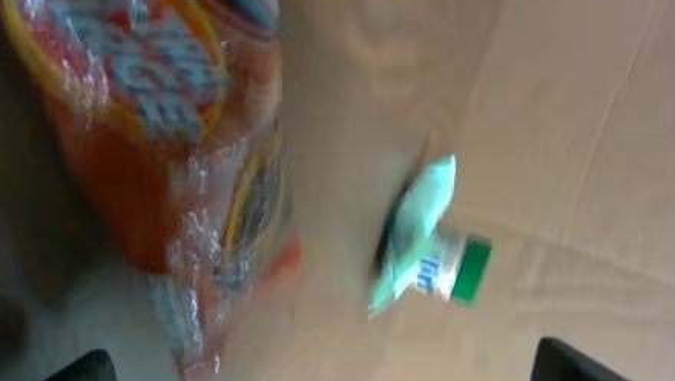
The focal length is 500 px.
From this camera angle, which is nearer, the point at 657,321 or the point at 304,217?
the point at 304,217

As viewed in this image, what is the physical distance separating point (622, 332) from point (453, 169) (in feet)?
1.236

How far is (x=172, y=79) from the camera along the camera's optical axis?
69mm

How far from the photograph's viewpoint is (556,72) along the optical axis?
646mm

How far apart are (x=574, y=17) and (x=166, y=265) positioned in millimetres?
681

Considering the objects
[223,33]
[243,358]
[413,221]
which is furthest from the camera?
[413,221]

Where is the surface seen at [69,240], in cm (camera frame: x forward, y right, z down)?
(8.7, -4.9, 0.9)

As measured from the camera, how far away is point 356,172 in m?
0.256

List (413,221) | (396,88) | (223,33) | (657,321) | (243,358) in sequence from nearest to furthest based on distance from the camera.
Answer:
(223,33) → (243,358) → (396,88) → (413,221) → (657,321)

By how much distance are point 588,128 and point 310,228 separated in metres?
0.539

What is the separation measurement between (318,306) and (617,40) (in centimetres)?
55.6

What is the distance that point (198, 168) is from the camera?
78 millimetres

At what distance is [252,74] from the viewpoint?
0.078 m

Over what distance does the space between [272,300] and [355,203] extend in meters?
0.091

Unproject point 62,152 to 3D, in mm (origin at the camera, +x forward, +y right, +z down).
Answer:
(80, -46, -6)

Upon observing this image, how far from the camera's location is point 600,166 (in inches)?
24.86

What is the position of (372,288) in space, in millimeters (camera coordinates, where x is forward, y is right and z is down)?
(419, 28, 82)

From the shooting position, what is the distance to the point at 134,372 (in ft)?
0.395

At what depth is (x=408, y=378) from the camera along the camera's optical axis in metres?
0.702

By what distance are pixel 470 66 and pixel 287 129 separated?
1.442ft

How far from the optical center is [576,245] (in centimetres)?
64.0

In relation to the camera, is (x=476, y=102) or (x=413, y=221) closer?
(x=413, y=221)
